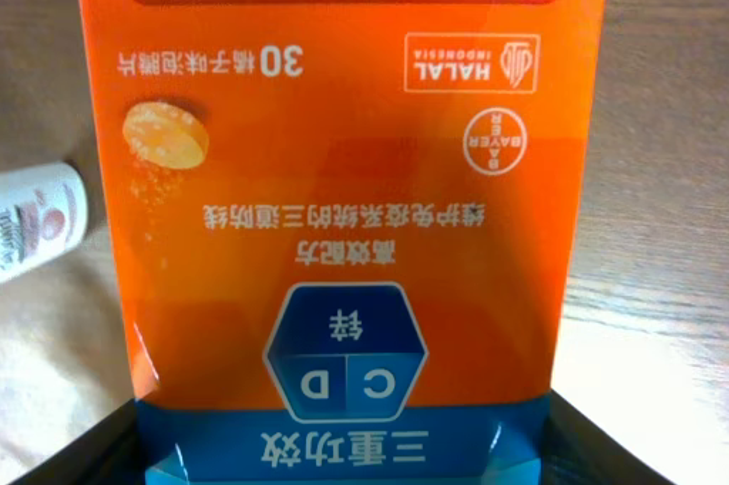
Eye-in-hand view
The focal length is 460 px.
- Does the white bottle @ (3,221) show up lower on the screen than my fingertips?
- No.
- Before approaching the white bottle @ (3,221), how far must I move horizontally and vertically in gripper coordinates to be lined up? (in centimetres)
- Left 17.8 cm and down 2.9 cm.
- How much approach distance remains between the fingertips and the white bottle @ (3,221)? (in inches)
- Approx. 6.3 in.
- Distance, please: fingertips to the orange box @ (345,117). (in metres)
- Approx. 0.060 m.
